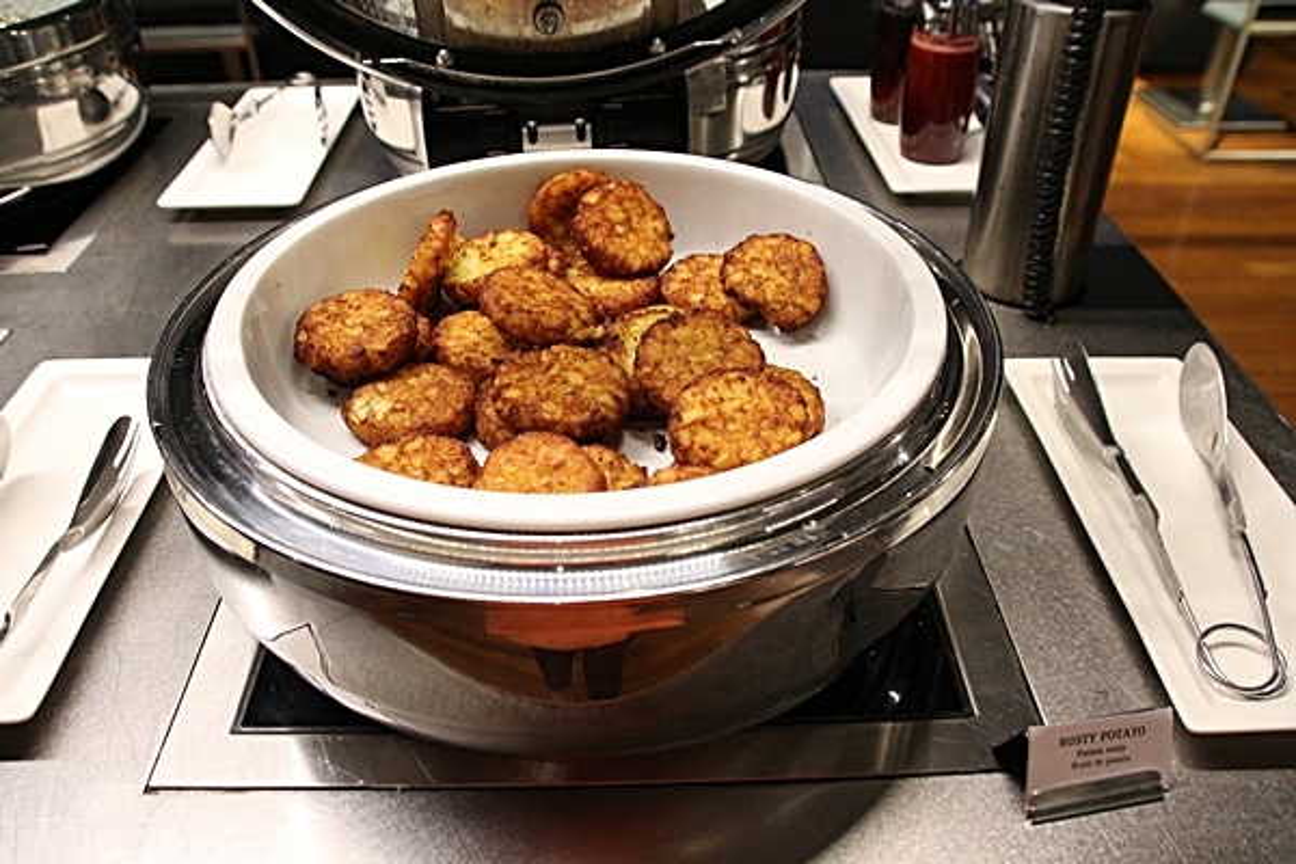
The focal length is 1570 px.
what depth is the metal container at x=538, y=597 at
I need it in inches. 25.3
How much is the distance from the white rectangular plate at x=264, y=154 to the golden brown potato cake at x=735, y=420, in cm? 64.9
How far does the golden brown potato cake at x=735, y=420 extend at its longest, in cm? 7.0
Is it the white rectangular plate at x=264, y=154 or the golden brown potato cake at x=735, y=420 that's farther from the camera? white rectangular plate
